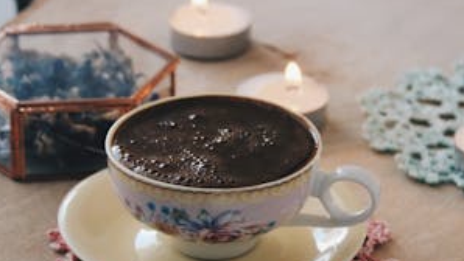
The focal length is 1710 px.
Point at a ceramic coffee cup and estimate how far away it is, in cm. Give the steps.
Position in the image: (232, 204)
Edges: (114, 185), (379, 194)
Apparent size = sqrt((379 - 114)^2 + (194 - 185)^2) = 265 px
True size ≈ 9.2 cm
Depth = focal length * true size / apparent size = 1710 * 9.2 / 265 = 59.4 cm
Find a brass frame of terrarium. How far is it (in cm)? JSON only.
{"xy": [59, 104], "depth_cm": 66.3}
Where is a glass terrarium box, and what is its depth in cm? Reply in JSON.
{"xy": [55, 95], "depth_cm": 68.5}
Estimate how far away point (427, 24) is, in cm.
82.4
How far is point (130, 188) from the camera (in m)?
0.594
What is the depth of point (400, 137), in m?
0.715
